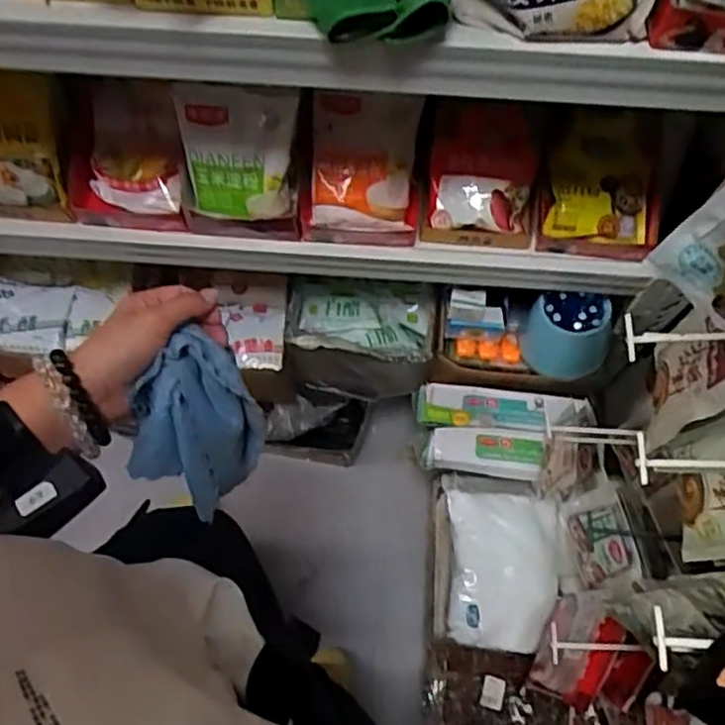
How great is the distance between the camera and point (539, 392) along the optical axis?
1127 millimetres

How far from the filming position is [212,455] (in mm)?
506

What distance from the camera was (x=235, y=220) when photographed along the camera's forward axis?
0.93 metres

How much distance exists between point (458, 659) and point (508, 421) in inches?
14.34

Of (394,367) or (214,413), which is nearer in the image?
(214,413)

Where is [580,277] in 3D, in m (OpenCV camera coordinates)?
(0.301, -0.117, 0.980)

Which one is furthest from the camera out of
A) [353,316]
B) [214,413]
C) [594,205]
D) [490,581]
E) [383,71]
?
[353,316]

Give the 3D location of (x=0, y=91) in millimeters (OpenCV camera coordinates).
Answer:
(-452, -338, 890)

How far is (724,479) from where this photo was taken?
2.139ft

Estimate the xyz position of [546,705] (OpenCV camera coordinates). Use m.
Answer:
(0.269, 0.502, 1.042)

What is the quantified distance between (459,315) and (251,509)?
1.914ft

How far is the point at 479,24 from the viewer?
60.4cm

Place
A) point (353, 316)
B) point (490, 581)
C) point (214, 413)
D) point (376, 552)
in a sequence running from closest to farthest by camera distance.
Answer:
point (214, 413)
point (490, 581)
point (353, 316)
point (376, 552)

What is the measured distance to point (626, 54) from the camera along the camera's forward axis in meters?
0.60

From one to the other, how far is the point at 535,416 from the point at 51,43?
81.9 cm

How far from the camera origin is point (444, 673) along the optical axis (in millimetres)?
1053

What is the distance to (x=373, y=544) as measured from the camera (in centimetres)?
136.9

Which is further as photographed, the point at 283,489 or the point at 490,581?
the point at 283,489

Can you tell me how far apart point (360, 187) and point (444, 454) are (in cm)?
42.8

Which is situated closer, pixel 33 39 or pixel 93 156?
pixel 33 39

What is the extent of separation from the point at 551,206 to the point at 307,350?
1.389ft

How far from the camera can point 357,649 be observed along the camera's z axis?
129.7 centimetres

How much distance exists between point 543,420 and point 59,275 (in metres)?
0.84
